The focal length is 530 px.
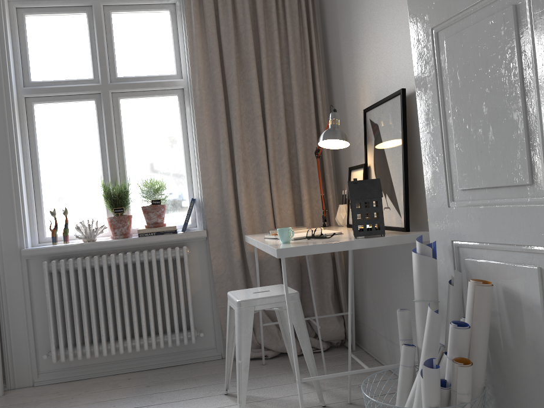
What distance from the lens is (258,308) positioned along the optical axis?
2399 millimetres

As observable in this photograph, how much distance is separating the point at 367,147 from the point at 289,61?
39.7 inches

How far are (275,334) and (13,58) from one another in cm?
233

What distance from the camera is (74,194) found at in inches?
132

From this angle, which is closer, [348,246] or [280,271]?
[348,246]

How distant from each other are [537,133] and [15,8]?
3.13 meters

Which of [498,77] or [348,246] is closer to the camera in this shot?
[498,77]

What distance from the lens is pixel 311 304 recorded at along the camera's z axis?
131 inches

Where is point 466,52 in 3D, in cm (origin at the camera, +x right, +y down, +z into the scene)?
(60, -47, 161)

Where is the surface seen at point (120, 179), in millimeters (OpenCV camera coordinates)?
(-970, -157, 3372)

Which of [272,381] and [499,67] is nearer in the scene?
[499,67]

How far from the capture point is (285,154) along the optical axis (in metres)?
3.31

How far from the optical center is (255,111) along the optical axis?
3.28 metres

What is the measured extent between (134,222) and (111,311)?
1.93 feet

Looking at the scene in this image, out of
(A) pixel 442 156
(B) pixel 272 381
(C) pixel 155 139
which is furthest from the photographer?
(C) pixel 155 139

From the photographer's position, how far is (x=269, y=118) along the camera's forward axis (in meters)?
3.30

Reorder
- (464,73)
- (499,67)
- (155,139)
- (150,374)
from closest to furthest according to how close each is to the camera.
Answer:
(499,67) → (464,73) → (150,374) → (155,139)

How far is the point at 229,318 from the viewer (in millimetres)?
2677

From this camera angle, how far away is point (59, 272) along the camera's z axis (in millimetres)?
3164

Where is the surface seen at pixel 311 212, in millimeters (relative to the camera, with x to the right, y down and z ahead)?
(245, 54, 3285)

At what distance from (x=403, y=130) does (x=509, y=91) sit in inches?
30.9

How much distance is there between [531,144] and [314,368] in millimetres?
1458

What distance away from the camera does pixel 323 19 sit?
344 centimetres
